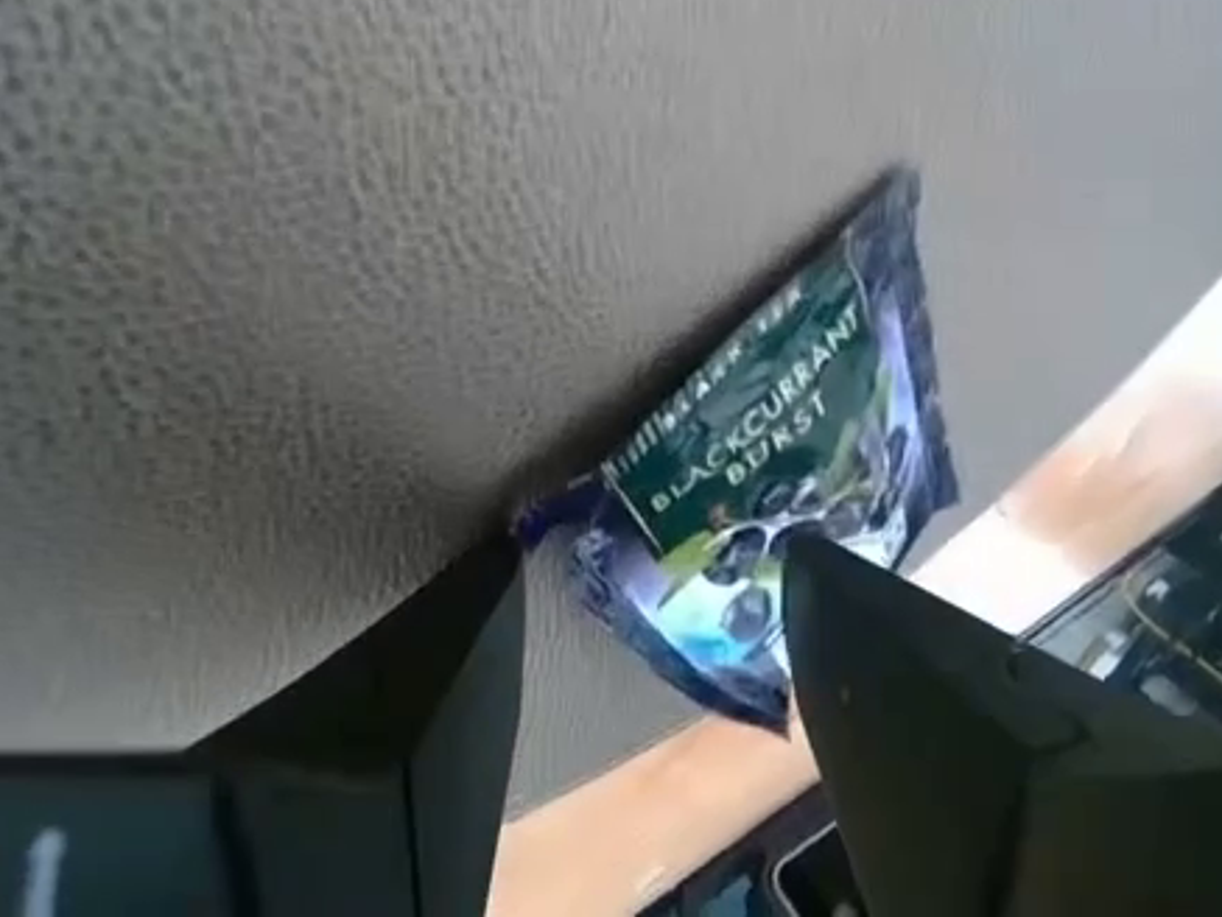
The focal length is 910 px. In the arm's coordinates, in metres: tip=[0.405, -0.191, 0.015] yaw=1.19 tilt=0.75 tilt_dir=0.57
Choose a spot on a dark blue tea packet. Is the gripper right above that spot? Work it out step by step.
Dark blue tea packet: pixel (775, 457)
Spot straight below the gripper: (622, 544)
Error right in the picture ≈ 0.023 m
Error up in the picture ≈ 0.005 m
Picture right, in the arm's axes = (cos(yaw), sin(yaw)) = (cos(1.19), sin(1.19)) = (0.372, 0.928)
Picture up, in the arm's axes = (-sin(yaw), cos(yaw)) = (-0.928, 0.372)
Move = error right · picture right + error up · picture up = 0.023 · (0.372, 0.928) + 0.005 · (-0.928, 0.372) = (0.004, 0.023) m
Goal = tip + move = (0.405, -0.191) + (0.004, 0.023) = (0.409, -0.168) m
Length of the move = √(0.004² + 0.023²) = 0.023 m
Lined up (within 0.02 m)? 0.023 ≥ 0.02, so no
